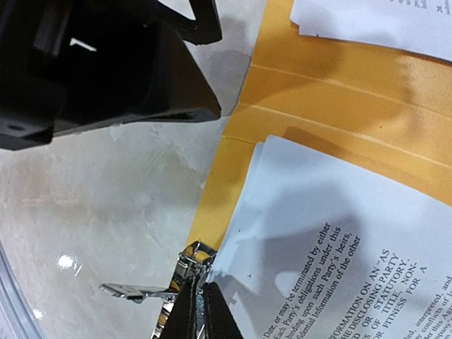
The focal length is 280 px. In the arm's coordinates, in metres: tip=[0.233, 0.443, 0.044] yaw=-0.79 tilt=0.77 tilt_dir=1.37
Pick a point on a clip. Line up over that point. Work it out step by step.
Clip: at (191, 269)
Spot straight below the gripper: (224, 278)
Gap right in the picture ~ -0.017 m
Gap up in the picture ~ 0.003 m
Picture right, in the arm's axes = (cos(yaw), sin(yaw)) = (cos(-0.79), sin(-0.79)) = (0.704, -0.710)
Picture up, in the arm's axes = (-sin(yaw), cos(yaw)) = (0.710, 0.704)
Move = gap right * picture right + gap up * picture up = -0.017 * (0.704, -0.710) + 0.003 * (0.710, 0.704) = (-0.010, 0.014) m
New position = tip + move = (0.233, 0.443) + (-0.010, 0.014) = (0.223, 0.457) m
Length of the move = sqrt((-0.010)**2 + 0.014**2) = 0.017 m
Lined up to begin with (within 0.02 m)? 0.017 < 0.02, so yes
